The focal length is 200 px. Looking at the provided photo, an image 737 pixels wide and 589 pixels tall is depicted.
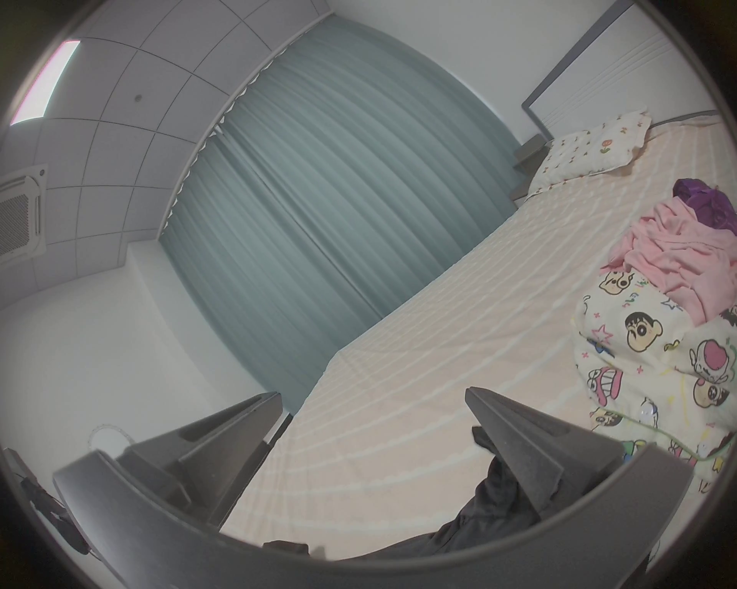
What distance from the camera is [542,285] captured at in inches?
13.93

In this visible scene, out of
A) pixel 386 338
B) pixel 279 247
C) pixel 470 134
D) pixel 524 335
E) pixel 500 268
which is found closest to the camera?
pixel 524 335

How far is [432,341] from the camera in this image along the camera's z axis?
55.9cm

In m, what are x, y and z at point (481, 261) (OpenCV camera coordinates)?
(0.477, -0.141, 0.760)

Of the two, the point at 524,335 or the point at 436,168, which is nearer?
the point at 524,335

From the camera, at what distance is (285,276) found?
1633mm

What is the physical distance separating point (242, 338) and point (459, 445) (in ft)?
7.47

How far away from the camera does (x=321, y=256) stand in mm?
1532

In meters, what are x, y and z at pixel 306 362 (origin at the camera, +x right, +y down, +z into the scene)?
(-0.599, 0.655, 1.848)

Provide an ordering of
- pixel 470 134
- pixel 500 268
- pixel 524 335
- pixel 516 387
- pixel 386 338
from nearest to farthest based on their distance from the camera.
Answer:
pixel 516 387, pixel 524 335, pixel 500 268, pixel 386 338, pixel 470 134

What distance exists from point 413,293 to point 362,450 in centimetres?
123.0

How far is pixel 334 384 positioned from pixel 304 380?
4.288 feet

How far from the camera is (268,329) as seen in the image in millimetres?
1825

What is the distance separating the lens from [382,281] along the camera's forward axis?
1502 millimetres

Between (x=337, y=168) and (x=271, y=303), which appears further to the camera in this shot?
(x=271, y=303)

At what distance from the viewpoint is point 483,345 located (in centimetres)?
37.8

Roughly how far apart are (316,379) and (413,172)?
79.53 inches

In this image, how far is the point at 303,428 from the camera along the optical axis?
0.65 meters

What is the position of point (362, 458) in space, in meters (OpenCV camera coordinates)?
(-0.010, 0.331, 0.333)

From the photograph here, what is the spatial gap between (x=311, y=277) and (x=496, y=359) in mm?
1476

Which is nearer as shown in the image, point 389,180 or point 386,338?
point 386,338

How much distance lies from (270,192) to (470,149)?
160.0cm

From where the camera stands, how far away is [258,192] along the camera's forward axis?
4.836 feet
